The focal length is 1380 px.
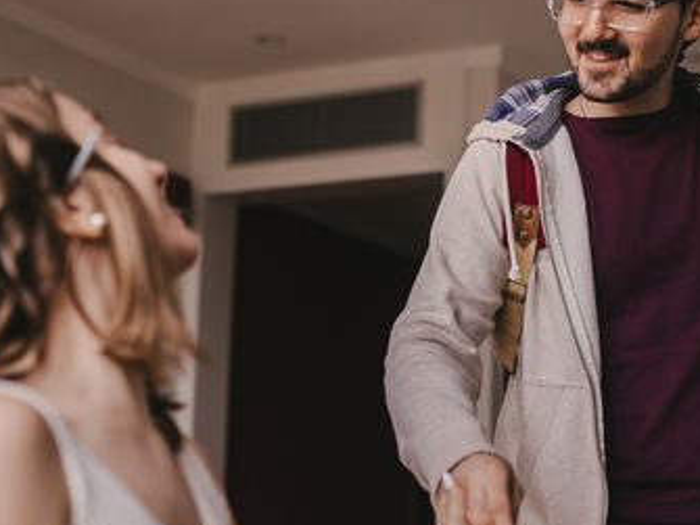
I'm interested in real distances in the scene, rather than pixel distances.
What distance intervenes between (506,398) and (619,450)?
0.17 metres

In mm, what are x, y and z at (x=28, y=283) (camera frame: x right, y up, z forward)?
(-219, -15, 957)

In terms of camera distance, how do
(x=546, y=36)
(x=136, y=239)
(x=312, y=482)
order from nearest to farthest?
(x=136, y=239)
(x=546, y=36)
(x=312, y=482)

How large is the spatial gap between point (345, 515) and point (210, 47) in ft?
9.09

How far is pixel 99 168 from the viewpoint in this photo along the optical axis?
1.00m

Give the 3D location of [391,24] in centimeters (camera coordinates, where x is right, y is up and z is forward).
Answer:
(15, 85, 496)

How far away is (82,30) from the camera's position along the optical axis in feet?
17.0

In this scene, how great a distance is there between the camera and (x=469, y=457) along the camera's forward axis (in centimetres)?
130

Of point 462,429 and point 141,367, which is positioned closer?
point 141,367

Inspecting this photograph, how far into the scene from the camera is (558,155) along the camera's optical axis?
5.57ft

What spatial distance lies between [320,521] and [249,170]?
2.01m

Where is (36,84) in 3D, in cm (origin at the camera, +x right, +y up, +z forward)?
(-23, 13, 103)

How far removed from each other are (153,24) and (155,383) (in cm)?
418

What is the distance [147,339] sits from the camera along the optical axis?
0.96m

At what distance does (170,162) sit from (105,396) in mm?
4732

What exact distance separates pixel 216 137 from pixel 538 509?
4313 mm

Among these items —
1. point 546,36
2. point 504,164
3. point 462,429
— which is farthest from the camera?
point 546,36

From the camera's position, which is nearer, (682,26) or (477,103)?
(682,26)

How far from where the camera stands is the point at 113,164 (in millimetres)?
1010

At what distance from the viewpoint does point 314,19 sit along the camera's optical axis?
4.95m

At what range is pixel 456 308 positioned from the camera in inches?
64.9

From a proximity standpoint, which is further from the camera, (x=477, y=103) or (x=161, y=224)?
(x=477, y=103)

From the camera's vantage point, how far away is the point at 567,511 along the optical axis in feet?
5.11
